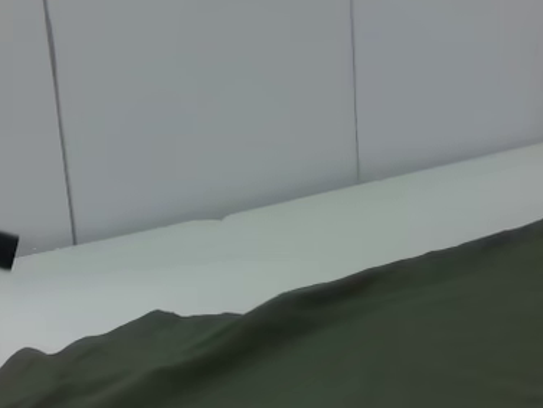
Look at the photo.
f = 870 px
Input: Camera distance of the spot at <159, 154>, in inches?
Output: 37.4 inches
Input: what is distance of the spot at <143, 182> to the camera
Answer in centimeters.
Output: 94.2 centimeters
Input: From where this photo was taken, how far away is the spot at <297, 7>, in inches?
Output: 40.3 inches
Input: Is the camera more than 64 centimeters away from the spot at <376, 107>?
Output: yes
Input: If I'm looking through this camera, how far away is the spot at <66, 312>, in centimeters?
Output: 66.7 centimeters
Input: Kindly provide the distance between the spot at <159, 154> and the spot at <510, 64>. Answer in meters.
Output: 0.544 meters
